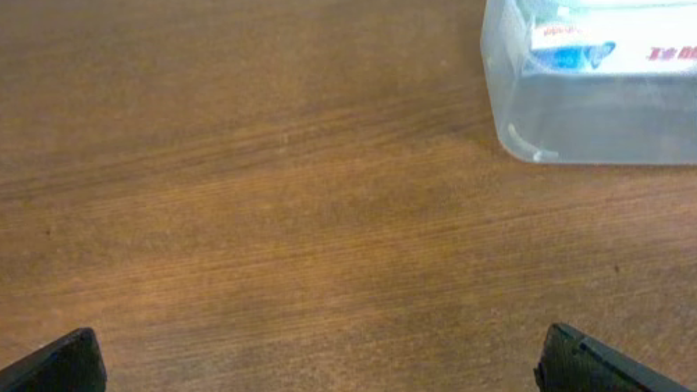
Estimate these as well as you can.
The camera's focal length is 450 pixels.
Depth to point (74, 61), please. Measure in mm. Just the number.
325
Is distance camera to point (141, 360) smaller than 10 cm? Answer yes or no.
No.
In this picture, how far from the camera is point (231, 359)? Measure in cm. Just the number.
19.7
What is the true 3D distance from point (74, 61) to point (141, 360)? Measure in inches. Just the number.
9.6
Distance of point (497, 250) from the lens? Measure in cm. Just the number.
22.0
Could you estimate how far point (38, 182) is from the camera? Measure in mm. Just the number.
260
